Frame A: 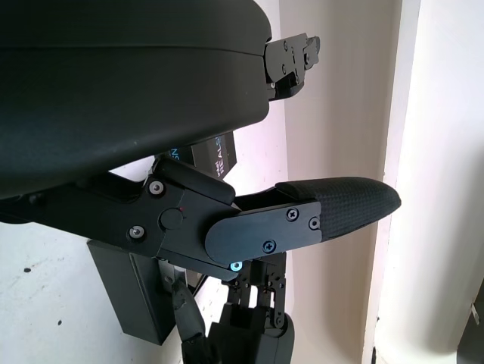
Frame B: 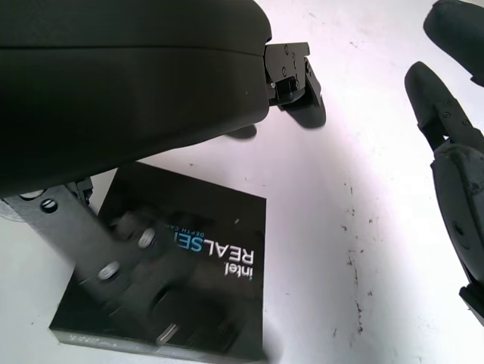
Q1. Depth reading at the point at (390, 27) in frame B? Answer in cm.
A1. 33.1 cm

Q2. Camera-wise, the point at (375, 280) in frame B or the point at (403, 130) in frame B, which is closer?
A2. The point at (375, 280) in frame B

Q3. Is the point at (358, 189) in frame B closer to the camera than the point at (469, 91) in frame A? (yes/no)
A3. Yes

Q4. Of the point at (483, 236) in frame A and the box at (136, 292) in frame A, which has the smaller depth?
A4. The box at (136, 292) in frame A

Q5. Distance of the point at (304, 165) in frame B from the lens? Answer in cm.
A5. 24.2 cm

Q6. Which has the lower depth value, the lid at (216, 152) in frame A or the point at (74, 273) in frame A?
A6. The point at (74, 273) in frame A

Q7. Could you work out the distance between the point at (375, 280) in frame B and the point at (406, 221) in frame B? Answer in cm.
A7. 6.2 cm

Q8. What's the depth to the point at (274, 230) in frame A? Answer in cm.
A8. 8.6 cm

